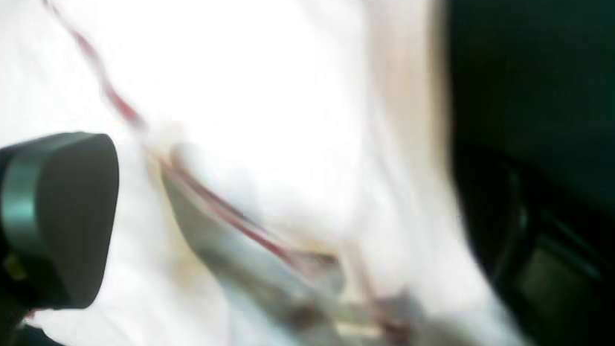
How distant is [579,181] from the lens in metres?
0.092

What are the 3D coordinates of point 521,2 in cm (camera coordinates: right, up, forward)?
(4.4, 3.5, 9.2)

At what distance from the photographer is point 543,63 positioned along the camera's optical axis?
0.305ft

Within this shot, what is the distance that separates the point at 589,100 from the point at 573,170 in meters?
0.015

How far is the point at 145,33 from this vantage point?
5.64 inches

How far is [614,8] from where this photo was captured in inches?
3.35

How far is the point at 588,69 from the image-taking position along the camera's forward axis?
90 millimetres

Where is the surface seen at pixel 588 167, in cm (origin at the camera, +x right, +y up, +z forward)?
(6.0, 0.1, 9.4)

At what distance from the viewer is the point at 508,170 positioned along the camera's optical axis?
0.295 ft

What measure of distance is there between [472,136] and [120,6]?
12.7 centimetres

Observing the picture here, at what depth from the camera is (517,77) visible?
0.315 ft

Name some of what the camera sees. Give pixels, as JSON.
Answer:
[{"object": "bright pink cloth", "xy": [253, 115]}]

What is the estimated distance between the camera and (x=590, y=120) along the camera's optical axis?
92 millimetres

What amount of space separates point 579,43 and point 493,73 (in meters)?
0.016

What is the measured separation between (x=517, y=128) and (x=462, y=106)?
0.048ft

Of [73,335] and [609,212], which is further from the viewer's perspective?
[73,335]
